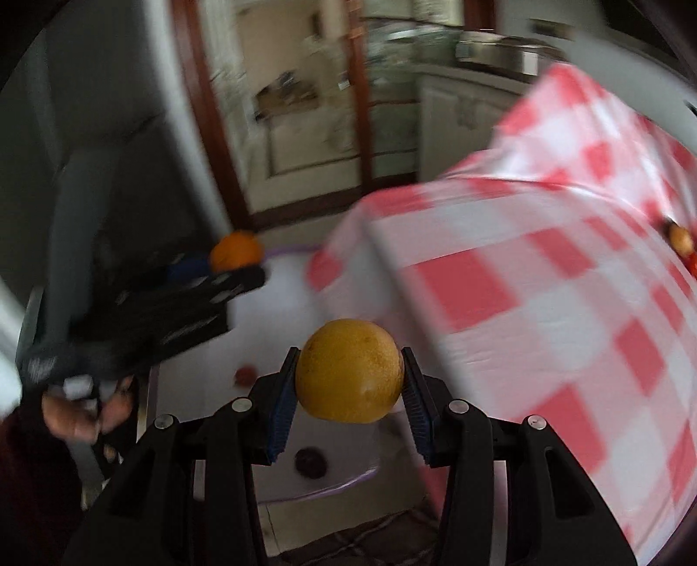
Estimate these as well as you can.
### How far back from the surface at (x=561, y=302) is the surface at (x=373, y=308) along the optical axis (millimeters)? Roughly is fine.
About 65 mm.

### Calculate the distance from the surface at (x=373, y=308) to the surface at (x=378, y=279). Use millimeters. Roughly is fine.
About 24 mm.

### Length of the straight line joining the surface at (x=151, y=307) and the surface at (x=414, y=372) (millimeters)? Roughly is fine.
About 129 mm.

### So how far away from us is the surface at (x=228, y=203) in this picture (millimeters)? Roughly is fine.
About 1285 mm.

### Does the surface at (x=482, y=181) appear deeper in the image than the surface at (x=378, y=279)? Reply YES or NO.
YES.

### Tell me the distance between the camera and the surface at (x=414, y=372). Use millimeters. Roughly is fine.
About 95 mm.

### Give an estimate of the distance between the surface at (x=228, y=203) and the surface at (x=561, y=302). Use millimeters. Roughly is fine.
About 1471 mm.

### Range to the surface at (x=151, y=307) (millimeters)? Roughly is fine.
About 110 mm.

